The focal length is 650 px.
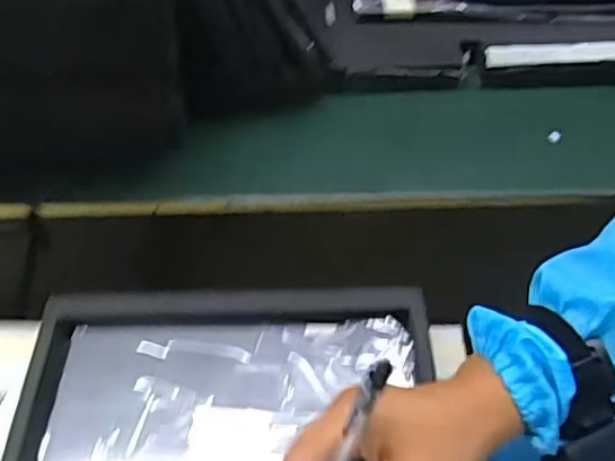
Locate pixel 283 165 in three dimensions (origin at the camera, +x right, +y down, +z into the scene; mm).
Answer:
(-19, -53, 522)

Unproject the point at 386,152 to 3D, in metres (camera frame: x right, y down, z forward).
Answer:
(0.064, -0.063, 0.522)

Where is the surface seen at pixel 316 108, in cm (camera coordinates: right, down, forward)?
(0.7, -9.8, 52.0)

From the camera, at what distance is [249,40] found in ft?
1.536

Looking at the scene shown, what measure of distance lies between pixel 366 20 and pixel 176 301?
27.7 centimetres

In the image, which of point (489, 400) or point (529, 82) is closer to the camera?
point (489, 400)

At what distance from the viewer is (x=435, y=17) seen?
0.533m

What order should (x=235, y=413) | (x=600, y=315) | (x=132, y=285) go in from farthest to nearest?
(x=132, y=285) → (x=235, y=413) → (x=600, y=315)

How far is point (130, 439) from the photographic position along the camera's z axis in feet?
1.568

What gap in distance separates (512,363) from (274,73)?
0.272m

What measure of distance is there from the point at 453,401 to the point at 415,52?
276 mm

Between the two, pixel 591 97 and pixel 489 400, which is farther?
pixel 591 97

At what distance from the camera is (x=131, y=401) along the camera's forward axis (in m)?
0.492

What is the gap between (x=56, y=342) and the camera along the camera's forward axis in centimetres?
51.3

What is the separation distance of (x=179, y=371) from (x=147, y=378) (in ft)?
0.081

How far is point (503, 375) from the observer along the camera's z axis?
15.23 inches

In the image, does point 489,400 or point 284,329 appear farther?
point 284,329

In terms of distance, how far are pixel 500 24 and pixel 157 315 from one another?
366mm

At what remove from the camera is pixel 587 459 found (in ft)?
1.309

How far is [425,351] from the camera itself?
0.500 meters

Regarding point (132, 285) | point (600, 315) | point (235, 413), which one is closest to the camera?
point (600, 315)

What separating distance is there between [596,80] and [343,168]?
21.9 cm

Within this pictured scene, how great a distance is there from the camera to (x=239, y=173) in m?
0.520
